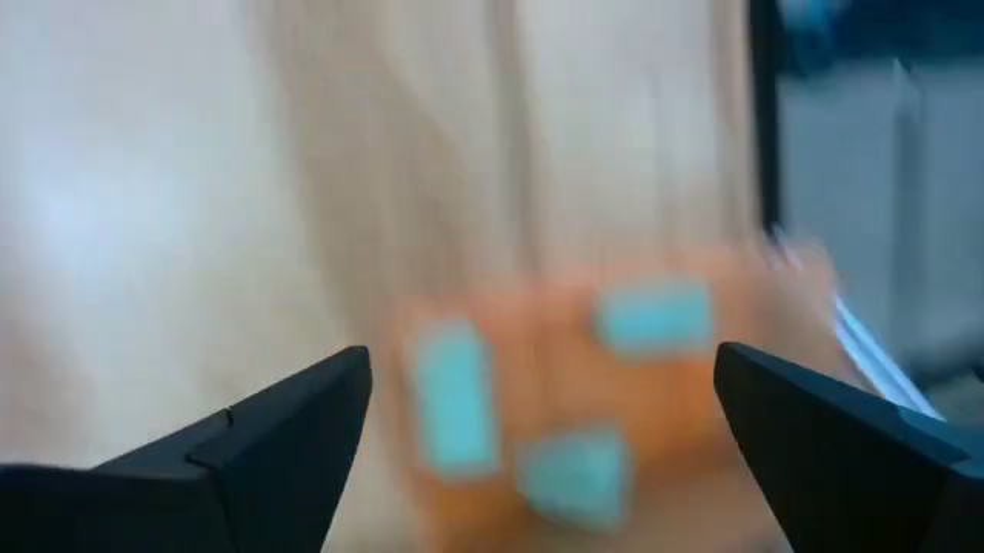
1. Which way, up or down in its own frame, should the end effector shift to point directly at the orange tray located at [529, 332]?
down
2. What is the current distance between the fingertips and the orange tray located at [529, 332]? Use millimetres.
about 123mm
